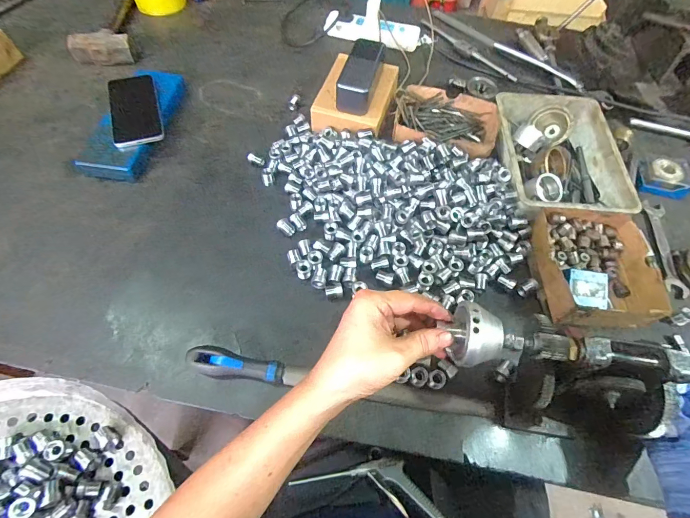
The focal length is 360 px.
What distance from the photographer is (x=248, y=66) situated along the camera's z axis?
0.746 meters

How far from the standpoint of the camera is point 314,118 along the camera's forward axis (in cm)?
61.8

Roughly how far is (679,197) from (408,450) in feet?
2.011

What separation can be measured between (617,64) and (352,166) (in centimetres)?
67.1

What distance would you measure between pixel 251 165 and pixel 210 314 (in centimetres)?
26.7

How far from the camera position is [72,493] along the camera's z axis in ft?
1.298

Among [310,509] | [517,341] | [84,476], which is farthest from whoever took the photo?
[310,509]

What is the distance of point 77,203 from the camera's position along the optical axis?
55.1 cm

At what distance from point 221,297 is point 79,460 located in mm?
239

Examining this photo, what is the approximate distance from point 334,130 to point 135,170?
0.333 m

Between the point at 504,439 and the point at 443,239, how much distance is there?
10.40 inches

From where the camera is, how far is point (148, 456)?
0.432 metres

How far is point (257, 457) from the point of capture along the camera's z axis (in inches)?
10.46

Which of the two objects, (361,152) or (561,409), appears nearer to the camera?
(561,409)

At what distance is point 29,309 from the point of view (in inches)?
18.39

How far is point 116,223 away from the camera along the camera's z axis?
533 millimetres

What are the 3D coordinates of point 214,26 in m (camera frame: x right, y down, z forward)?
(-0.304, -0.539, 0.831)

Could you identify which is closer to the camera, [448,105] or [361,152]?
[361,152]

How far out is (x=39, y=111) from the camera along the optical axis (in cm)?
66.7

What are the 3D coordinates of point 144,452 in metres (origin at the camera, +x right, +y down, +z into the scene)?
(-0.243, 0.234, 0.433)

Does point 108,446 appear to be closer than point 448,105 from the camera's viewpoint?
Yes

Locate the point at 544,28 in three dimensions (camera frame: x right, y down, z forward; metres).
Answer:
(0.456, -0.526, 0.817)

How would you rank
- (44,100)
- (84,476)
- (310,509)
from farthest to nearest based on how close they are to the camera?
(44,100) → (310,509) → (84,476)
